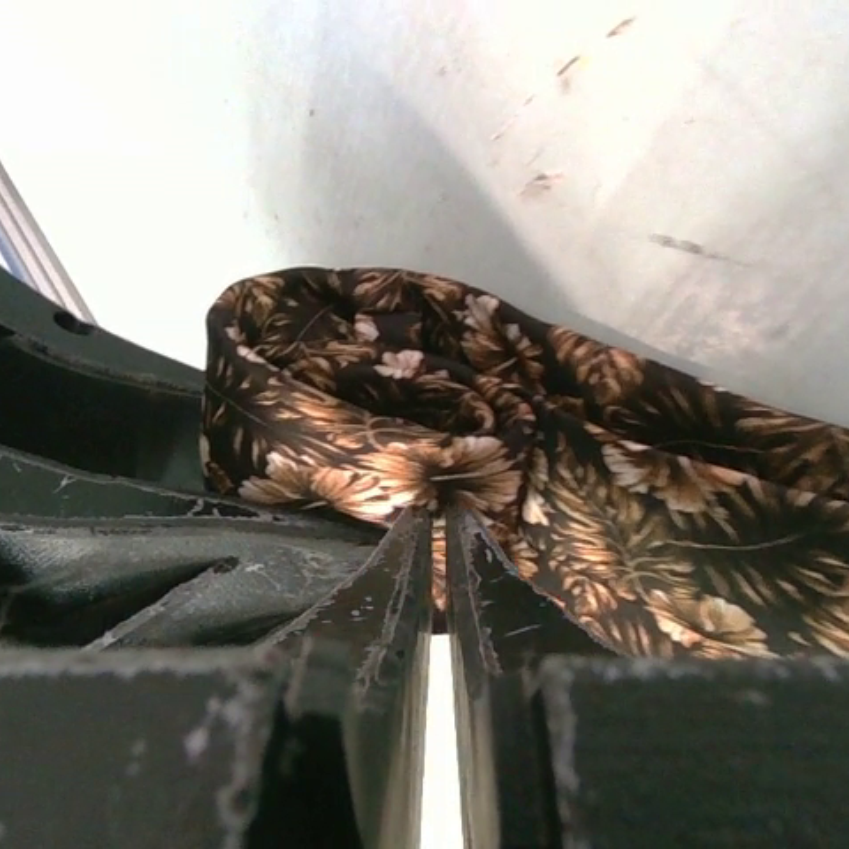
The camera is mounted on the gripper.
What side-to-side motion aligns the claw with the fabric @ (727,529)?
right: 4.5 centimetres
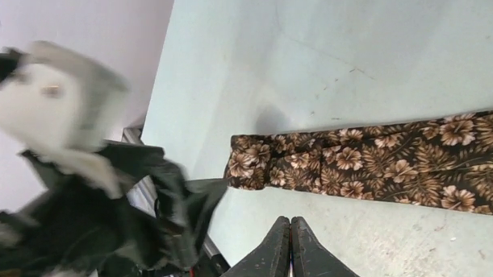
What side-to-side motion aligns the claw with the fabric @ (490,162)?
right: 14.1 centimetres
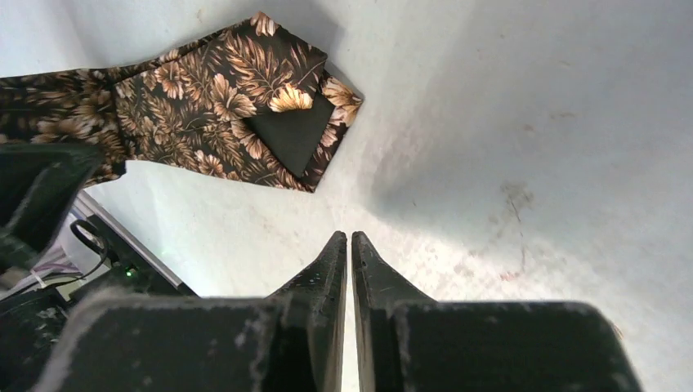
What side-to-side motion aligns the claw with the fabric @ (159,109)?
left: 10.7 centimetres
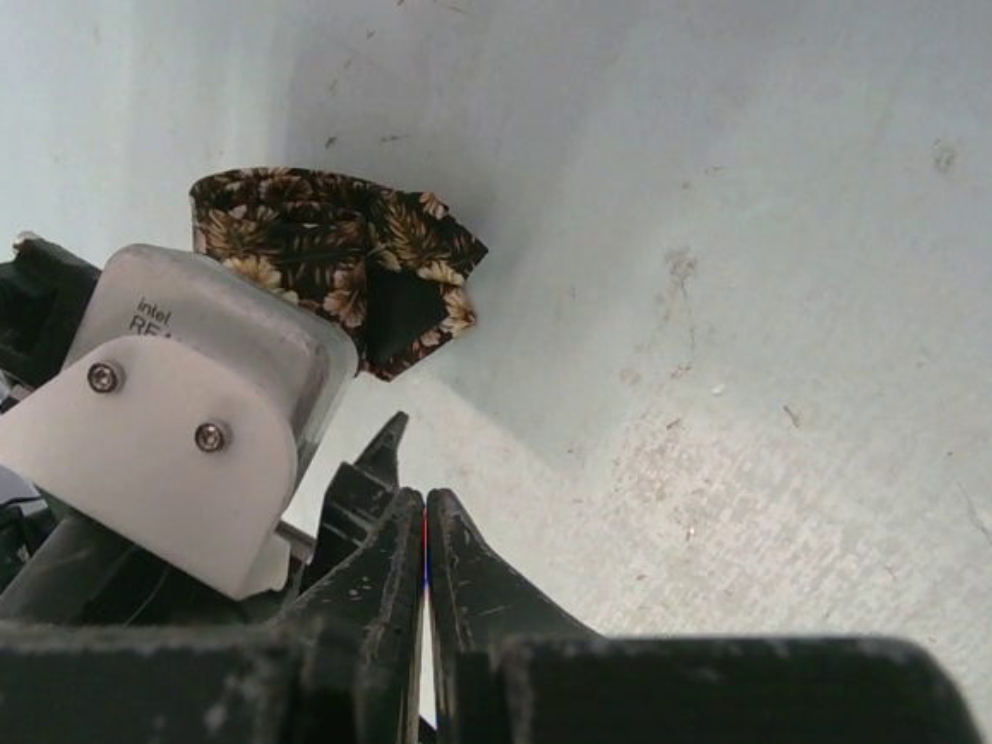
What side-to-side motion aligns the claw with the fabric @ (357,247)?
left: 2.5 centimetres
